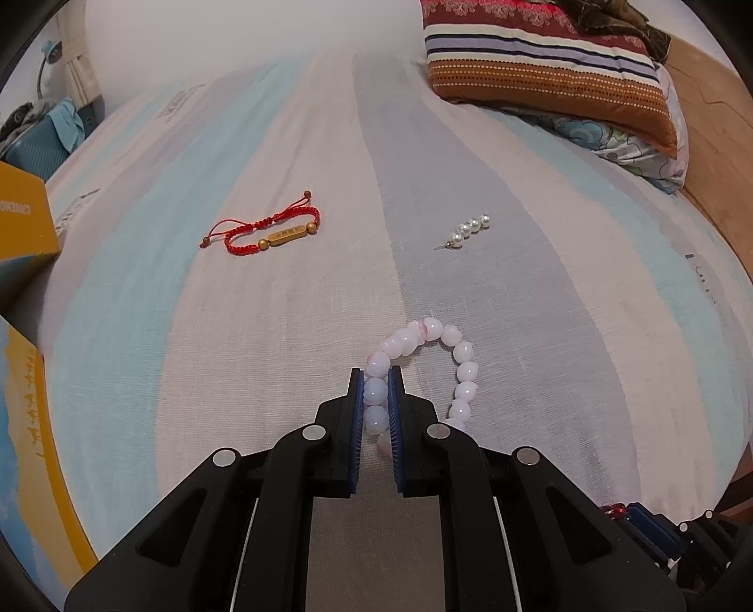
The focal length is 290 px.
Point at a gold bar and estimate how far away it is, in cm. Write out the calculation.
Pixel: (281, 237)
Endpoints: (268, 241), (306, 229)
Size in pixels = √((306 - 268)² + (241 - 229)²) = 40 px
True size ≈ 2.8 cm
Distance = focal length · true size / size in pixels = 290 · 2.8 / 40 = 20.3 cm
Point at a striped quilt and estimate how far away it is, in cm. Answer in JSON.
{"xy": [605, 309], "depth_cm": 18.2}
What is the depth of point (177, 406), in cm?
12.6
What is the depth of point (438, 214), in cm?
22.9
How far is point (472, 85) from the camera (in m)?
0.482
